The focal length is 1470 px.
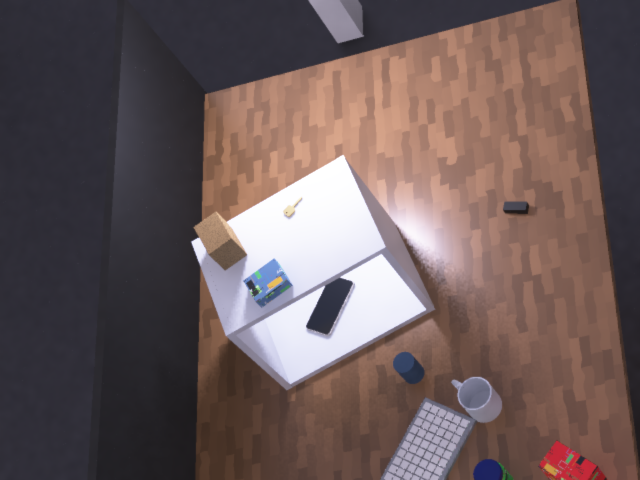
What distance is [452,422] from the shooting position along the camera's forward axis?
3.100m

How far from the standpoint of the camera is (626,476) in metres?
2.914

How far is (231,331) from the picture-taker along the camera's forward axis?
10.038 ft

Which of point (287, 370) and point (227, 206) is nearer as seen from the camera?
point (287, 370)

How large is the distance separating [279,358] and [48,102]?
7.139 feet

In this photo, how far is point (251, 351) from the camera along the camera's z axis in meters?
3.139

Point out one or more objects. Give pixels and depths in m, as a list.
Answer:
- phone (330,306): 3.338 m
- block (515,207): 3.271 m

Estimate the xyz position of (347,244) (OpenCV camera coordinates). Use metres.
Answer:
(0.057, 0.009, 3.044)

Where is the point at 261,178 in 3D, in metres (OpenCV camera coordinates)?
(-0.143, -0.151, 3.615)

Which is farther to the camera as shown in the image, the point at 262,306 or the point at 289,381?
the point at 289,381

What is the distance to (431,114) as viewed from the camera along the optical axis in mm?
3500

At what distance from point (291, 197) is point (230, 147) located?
584mm

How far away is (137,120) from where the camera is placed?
11.172 ft

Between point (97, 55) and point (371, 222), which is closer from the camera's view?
point (371, 222)

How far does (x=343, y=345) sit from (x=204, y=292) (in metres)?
0.421

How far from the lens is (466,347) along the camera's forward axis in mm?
3183

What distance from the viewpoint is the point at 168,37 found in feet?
16.715

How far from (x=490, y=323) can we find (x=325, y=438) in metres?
0.438
